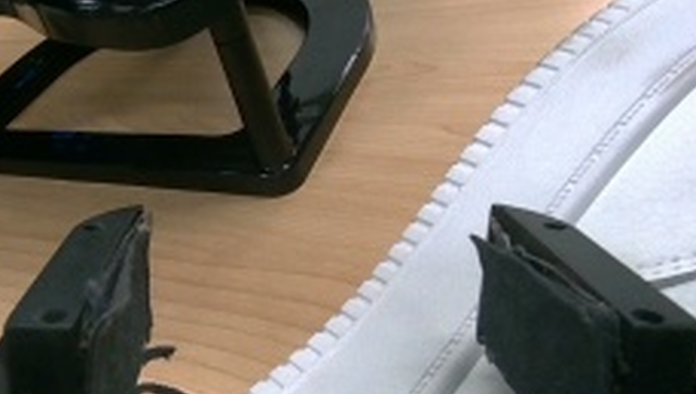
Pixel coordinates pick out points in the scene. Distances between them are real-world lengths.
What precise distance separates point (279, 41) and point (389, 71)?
0.089 m

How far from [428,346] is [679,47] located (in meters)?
0.084

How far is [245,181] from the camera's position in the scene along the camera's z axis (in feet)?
0.996

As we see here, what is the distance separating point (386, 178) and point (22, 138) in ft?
0.733

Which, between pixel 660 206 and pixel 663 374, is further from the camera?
pixel 660 206

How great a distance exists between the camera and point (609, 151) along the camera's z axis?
134 mm

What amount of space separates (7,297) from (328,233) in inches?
5.95

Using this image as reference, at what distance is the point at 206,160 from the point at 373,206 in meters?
0.087

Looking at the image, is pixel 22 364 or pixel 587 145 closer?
pixel 22 364

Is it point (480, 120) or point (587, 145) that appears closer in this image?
point (587, 145)

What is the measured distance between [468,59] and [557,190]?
0.819 feet

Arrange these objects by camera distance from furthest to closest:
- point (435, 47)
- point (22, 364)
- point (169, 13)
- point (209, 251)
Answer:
1. point (435, 47)
2. point (209, 251)
3. point (169, 13)
4. point (22, 364)

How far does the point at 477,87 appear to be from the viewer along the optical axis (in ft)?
1.103

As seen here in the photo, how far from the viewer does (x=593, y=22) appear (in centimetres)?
15.3

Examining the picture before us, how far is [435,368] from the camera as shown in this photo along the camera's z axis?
0.340 feet

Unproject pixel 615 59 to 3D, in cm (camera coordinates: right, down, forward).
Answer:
(5.4, -2.8, 14.5)

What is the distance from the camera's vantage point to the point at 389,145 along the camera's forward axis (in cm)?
31.6

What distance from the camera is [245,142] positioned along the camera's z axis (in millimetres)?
318

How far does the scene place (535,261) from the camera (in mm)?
90

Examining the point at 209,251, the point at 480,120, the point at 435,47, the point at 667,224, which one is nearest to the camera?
the point at 667,224

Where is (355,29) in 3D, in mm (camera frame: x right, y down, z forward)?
(3, -95, 382)

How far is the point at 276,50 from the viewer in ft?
1.348

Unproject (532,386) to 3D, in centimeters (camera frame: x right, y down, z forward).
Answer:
(2.4, 2.5, 8.9)
